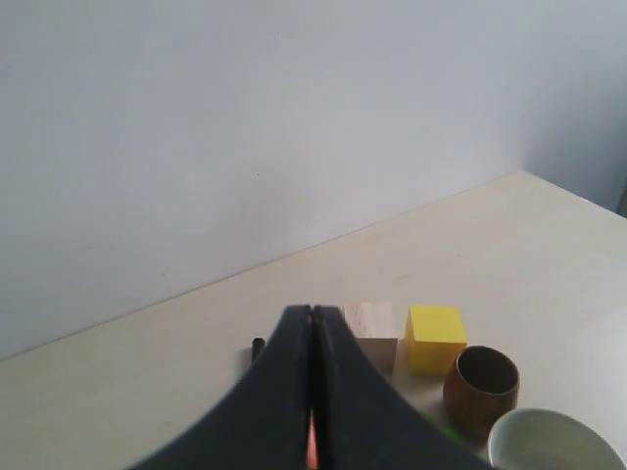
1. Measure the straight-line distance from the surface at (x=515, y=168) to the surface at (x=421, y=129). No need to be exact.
13 inches
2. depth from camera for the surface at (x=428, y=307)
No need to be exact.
24 inches
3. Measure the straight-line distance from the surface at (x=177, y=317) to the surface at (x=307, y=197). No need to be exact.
10 inches
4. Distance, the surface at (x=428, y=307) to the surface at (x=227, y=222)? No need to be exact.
12 inches
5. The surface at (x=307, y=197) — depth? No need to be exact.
30 inches
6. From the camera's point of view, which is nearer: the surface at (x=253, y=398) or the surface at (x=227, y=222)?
The surface at (x=253, y=398)
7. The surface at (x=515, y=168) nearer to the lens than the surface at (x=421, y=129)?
No
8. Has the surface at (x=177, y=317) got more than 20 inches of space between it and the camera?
Yes
